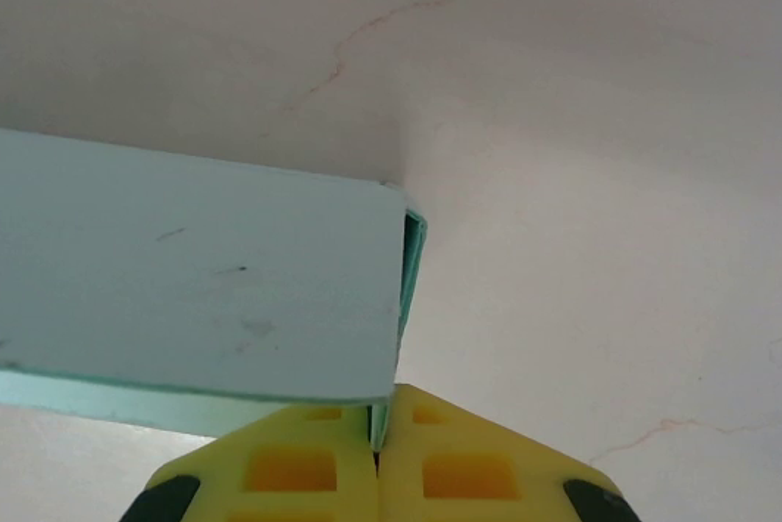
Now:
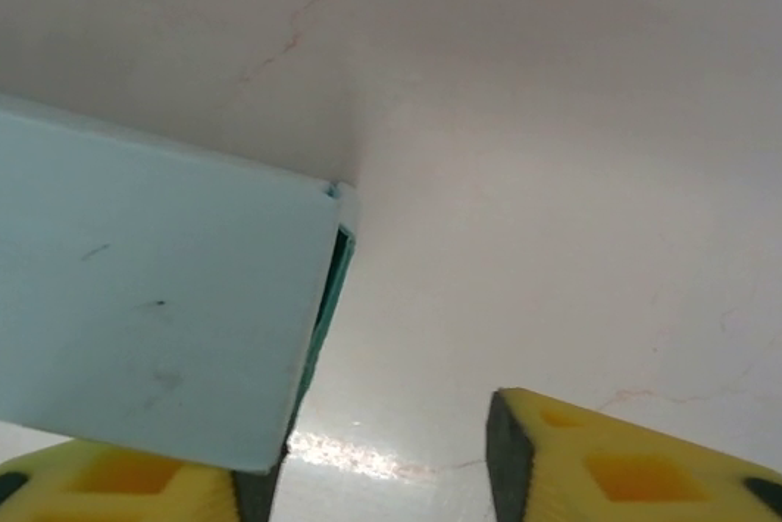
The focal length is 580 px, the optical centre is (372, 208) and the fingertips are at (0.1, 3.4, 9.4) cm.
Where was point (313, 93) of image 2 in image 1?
[358, 118]
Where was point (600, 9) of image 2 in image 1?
[640, 33]
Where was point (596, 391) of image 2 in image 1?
[639, 419]
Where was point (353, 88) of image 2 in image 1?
[397, 113]
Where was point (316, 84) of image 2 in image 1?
[361, 110]
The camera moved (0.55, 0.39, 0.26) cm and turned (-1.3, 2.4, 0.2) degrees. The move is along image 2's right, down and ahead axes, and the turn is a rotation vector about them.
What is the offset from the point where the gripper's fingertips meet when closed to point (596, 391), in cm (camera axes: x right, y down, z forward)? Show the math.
Same point in image 1: (639, 419)
Lens distortion: small
Corrected for the turn = (639, 419) rotated by (1.3, -2.4, -0.2) degrees = (609, 400)
Parallax in x = 609 − 596 = 13 px
Pixels from centre = 609 − 372 = 237 px
Depth = (focal length × move right − pixels from centre × move ahead) / parallax = (580 × 0.55 − 237 × 0.26) / 13 = (319 − 61.62) / 13 = 257.38 / 13 = 19.8 cm
Right of the camera = (x − centre x) × depth / focal length = (596 − 372) × 19.8 / 580 = 7.6 cm
Down from the camera = (y − centre y) × depth / focal length = (391 − 208) × 19.8 / 580 = 6.2 cm
Offset = (right, down, depth) − fingertips = (7.6, 6.2, 19.8) − (0.1, 3.4, 9.4) = (7.5, 2.8, 10.4) cm
Is that point where the fingertips would close? no
